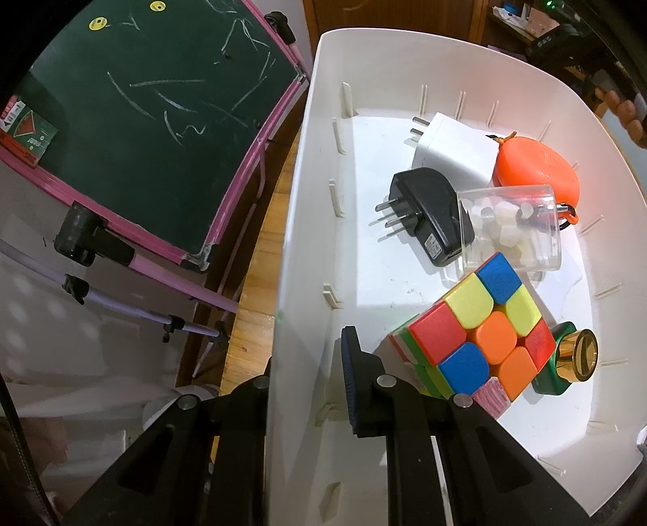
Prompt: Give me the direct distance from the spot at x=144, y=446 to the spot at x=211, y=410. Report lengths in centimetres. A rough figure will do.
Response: 3 centimetres.

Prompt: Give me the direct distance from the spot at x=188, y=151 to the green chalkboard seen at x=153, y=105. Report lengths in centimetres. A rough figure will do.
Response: 9 centimetres.

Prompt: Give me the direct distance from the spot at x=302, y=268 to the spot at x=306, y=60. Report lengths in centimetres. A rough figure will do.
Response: 63 centimetres.

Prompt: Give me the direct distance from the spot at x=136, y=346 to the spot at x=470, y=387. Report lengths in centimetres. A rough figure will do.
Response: 77 centimetres.

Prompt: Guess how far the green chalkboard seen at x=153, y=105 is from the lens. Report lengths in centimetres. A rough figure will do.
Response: 21 centimetres.

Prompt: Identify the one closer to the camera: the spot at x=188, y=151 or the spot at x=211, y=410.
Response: The spot at x=211, y=410.

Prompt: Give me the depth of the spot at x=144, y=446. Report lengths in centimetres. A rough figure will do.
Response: 4 centimetres.

